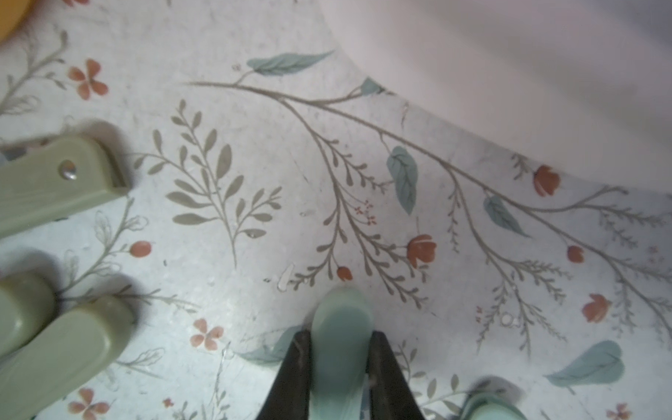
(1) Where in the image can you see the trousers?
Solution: I don't see the trousers anywhere in the frame.
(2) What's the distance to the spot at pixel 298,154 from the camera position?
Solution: About 0.090 m.
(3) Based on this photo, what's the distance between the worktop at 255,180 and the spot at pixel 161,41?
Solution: About 0.053 m.
